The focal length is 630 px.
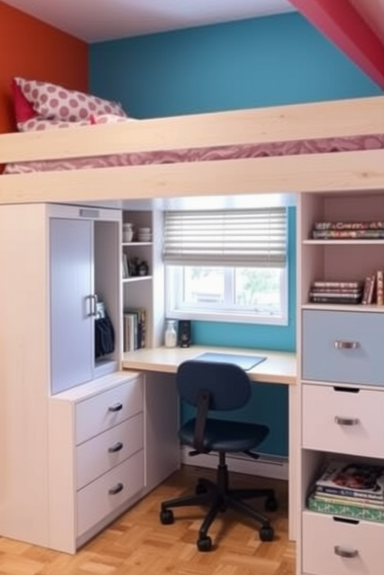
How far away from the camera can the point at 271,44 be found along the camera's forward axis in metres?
3.44

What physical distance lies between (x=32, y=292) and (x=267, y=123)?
1.32 meters

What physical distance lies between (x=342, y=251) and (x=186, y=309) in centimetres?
127

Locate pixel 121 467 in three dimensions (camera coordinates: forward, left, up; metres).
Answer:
(3.27, 0.36, -0.92)

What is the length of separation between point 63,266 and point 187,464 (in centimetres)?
164

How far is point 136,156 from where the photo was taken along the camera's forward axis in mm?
2764

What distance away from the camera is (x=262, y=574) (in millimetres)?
2743

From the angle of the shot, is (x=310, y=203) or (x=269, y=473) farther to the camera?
(x=269, y=473)

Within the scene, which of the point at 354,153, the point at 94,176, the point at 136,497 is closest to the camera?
the point at 354,153

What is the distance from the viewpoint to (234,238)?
3705 mm

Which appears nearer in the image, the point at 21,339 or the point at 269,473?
the point at 21,339

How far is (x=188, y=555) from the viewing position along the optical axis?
292 centimetres

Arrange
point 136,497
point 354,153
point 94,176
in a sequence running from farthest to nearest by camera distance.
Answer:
point 136,497 > point 94,176 > point 354,153

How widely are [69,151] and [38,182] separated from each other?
211 millimetres

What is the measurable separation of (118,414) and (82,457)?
13.3 inches

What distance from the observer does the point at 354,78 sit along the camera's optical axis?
3.26 meters

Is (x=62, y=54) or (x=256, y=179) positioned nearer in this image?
(x=256, y=179)

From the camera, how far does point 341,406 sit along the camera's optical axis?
2.53 m

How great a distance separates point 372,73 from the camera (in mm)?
2731

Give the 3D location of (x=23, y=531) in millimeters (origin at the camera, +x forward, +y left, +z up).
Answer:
(3035, 801, -1157)

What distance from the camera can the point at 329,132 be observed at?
240cm

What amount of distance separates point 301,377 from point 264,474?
4.43ft

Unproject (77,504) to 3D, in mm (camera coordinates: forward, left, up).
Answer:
(2918, 522, -990)
